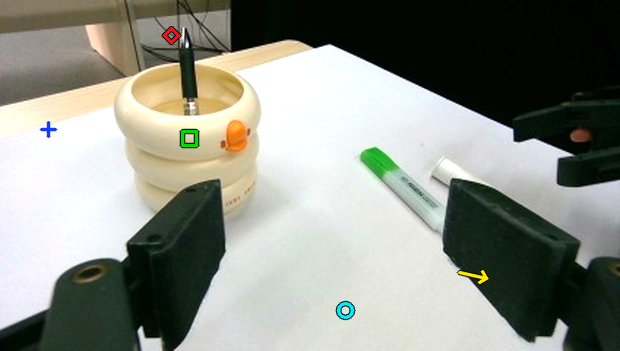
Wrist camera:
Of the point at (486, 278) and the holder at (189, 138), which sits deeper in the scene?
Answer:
the holder at (189, 138)
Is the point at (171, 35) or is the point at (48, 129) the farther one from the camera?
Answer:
the point at (171, 35)
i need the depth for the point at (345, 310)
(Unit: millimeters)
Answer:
~227 mm
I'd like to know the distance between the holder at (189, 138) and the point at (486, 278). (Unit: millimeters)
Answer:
~180 mm
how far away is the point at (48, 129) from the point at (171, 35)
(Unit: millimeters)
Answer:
~2024 mm
